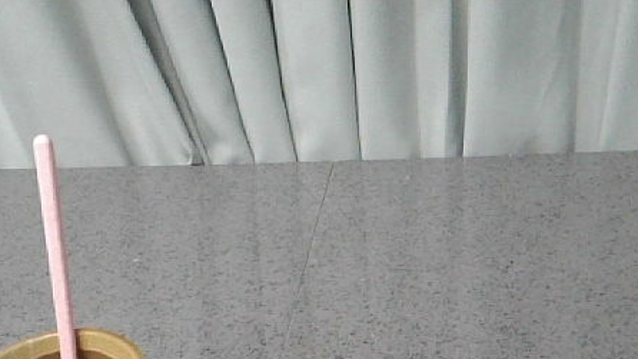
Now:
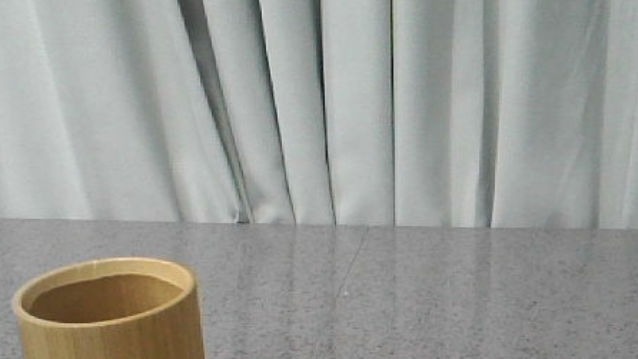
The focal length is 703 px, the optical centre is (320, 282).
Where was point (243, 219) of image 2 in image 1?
[198, 160]
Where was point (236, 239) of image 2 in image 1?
[192, 189]
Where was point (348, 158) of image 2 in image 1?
[305, 90]
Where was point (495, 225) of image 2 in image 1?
[467, 153]
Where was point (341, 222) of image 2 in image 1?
[303, 158]
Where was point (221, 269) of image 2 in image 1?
[178, 234]
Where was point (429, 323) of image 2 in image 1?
[403, 298]
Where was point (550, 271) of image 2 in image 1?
[525, 216]
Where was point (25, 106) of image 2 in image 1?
out of view
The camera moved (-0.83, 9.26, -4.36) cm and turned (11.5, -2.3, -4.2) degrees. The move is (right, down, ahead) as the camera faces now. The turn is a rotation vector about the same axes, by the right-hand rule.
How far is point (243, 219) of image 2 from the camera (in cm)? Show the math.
Same point in image 1: (198, 160)
Lens distortion: small
Corrected for the turn = (198, 160) rotated by (-11.5, 2.3, 4.2) degrees = (233, 295)
Shift in y = 295 - 219 = 76 px
Pixels from centre = 295 - 282 = 13 px
Depth = (focal length × move down - pixels from centre × move ahead) / shift = (703 × 9.26 - 13 × (-4.36)) / 76 = (6509.78 - (-56.68)) / 76 = 6566.46 / 76 = 86.4 cm
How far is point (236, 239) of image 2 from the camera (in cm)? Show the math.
Same point in image 1: (192, 189)
Lens distortion: small
Corrected for the turn = (192, 189) rotated by (-11.5, 2.3, 4.2) degrees = (224, 323)
Shift in y = 323 - 239 = 84 px
Pixels from centre = 323 - 282 = 41 px
Depth = (focal length × move down - pixels from centre × move ahead) / shift = (703 × 9.26 - 41 × (-4.36)) / 84 = (6509.78 - (-178.76)) / 84 = 6688.54 / 84 = 79.6 cm
